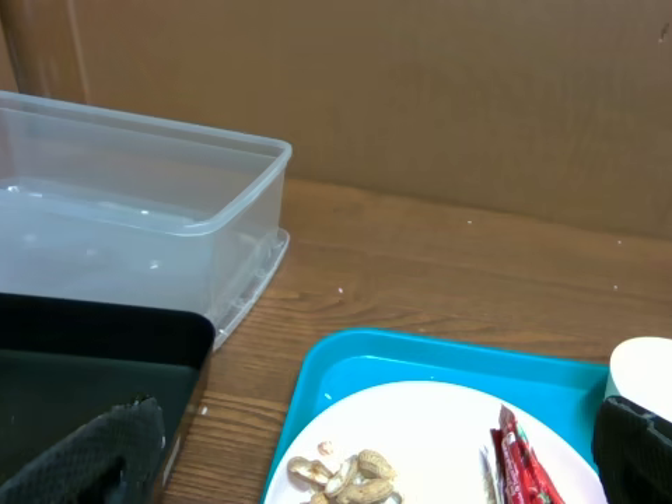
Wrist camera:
Input: What up/down adjustment of the end effector, in its own frame, centers it on the white plate at (423, 420)?
(A) up: 150 millimeters (B) down: 150 millimeters
Output: (B)
Input: Does the tray at (360, 359) lie closer than 500 millimeters to the tips of the claw?
(A) No (B) Yes
Output: (B)
Input: In this picture, how far from the camera is the white plate at (423, 420)?
(A) 188 millimeters (B) 122 millimeters (C) 79 millimeters (D) 288 millimeters
Output: (D)
Input: Before grasping the white plate at (423, 420), does the gripper need to go left?
(A) No (B) Yes
Output: (A)
